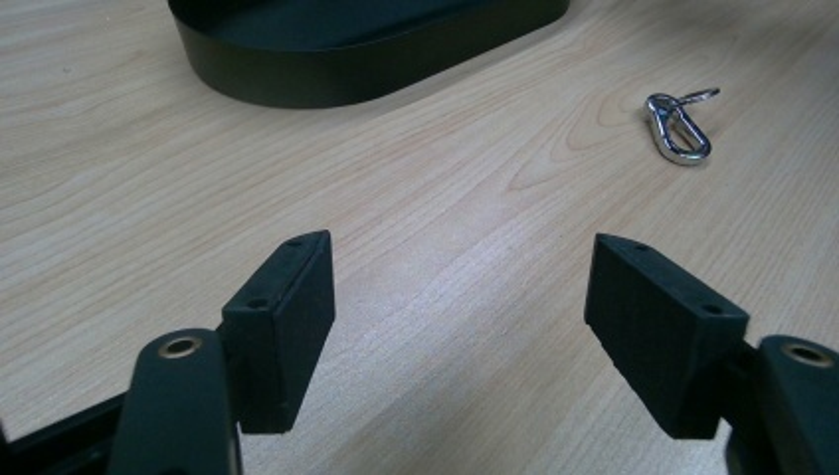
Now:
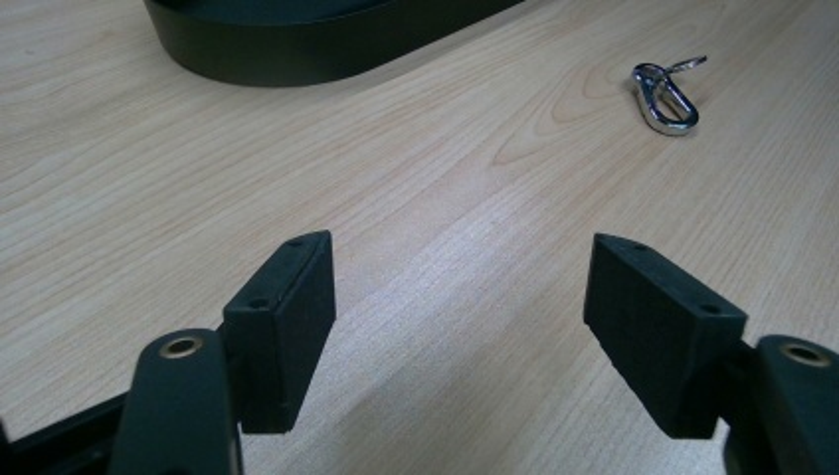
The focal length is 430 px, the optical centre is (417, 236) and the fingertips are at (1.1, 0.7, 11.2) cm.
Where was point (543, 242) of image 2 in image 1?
[557, 269]
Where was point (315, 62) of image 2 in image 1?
[338, 85]
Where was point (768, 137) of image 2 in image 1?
[780, 169]
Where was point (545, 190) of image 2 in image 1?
[559, 217]
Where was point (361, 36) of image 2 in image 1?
[382, 62]
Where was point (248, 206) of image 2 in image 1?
[272, 225]
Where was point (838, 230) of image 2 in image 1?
out of view
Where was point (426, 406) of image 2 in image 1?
[443, 428]
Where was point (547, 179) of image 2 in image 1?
[561, 206]
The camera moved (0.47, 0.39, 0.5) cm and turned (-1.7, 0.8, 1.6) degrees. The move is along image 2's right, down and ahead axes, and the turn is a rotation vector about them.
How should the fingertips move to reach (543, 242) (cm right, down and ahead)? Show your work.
In image 1: (557, 269)
Lens distortion: small
Without the rotation = (557, 269) rotated by (1.7, -0.8, -1.6) degrees = (551, 252)
Parallax in y = 252 − 242 = 10 px
Pixels from centre = 252 − 236 = 16 px
Depth = (focal length × move down − pixels from centre × move ahead) ÷ parallax = (430 × 0.39 − 16 × 0.5) ÷ 10 = (167.7 − 8) ÷ 10 = 159.7 ÷ 10 = 16.0 cm
Right of the camera = (x − centre x) × depth ÷ focal length = (543 − 417) × 16.0 ÷ 430 = 4.7 cm
Down from the camera = (y − centre y) × depth ÷ focal length = (242 − 236) × 16.0 ÷ 430 = 0.2 cm
Offset = (right, down, depth) − fingertips = (4.7, 0.2, 16.0) − (1.1, 0.7, 11.2) = (3.6, -0.5, 4.8) cm
Would the fingertips close on that exact spot? no
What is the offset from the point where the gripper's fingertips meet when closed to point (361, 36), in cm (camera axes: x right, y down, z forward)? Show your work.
In image 1: (382, 62)
Lens distortion: small
Without the rotation = (382, 62) rotated by (1.7, -0.8, -1.6) degrees = (370, 48)
Parallax in y = 48 − 36 = 12 px
Pixels from centre = 48 − 236 = -188 px
Depth = (focal length × move down − pixels from centre × move ahead) ÷ parallax = (430 × 0.39 − (-188) × 0.5) ÷ 12 = (167.7 − (-94)) ÷ 12 = 261.7 ÷ 12 = 21.8 cm
Right of the camera = (x − centre x) × depth ÷ focal length = (361 − 417) × 21.8 ÷ 430 = -2.8 cm
Down from the camera = (y − centre y) × depth ÷ focal length = (36 − 236) × 21.8 ÷ 430 = -10.1 cm
Offset = (right, down, depth) − fingertips = (-2.8, -10.1, 21.8) − (1.1, 0.7, 11.2) = (-3.9, -10.8, 10.6) cm
Would the fingertips close on that exact spot? no
